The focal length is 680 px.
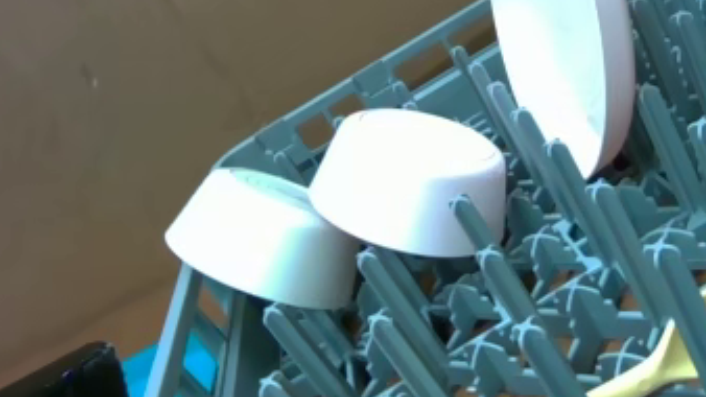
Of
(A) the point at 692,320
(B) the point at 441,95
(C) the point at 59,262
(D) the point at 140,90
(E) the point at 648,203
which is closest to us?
(A) the point at 692,320

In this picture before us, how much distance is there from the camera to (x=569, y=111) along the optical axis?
0.391m

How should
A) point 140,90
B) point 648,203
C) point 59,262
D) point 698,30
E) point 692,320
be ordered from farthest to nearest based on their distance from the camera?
point 59,262 > point 140,90 > point 698,30 > point 648,203 > point 692,320

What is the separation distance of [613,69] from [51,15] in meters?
0.482

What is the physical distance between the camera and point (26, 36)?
597 mm

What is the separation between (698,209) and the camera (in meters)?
0.328

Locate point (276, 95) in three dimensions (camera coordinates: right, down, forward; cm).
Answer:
(-6.6, -9.4, 61.8)

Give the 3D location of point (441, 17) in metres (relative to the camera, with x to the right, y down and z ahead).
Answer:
(0.078, -0.158, 0.579)

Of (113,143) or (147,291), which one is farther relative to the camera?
(147,291)

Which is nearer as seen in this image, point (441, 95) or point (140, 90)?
point (441, 95)

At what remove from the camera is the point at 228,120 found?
631mm

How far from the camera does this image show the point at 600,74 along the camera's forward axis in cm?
29.4

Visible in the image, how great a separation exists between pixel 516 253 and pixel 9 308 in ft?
1.839

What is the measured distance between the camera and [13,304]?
0.736 metres

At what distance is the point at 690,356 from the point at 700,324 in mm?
15

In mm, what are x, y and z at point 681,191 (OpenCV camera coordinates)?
(168, -3, 328)

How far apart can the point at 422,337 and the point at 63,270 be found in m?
0.476

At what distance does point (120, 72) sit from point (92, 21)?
0.047 m

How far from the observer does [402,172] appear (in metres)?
0.358

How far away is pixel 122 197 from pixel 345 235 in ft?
1.155

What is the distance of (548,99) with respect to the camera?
41.2 centimetres

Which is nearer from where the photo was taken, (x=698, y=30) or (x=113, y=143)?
(x=698, y=30)

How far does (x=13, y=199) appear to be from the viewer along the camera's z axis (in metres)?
0.675
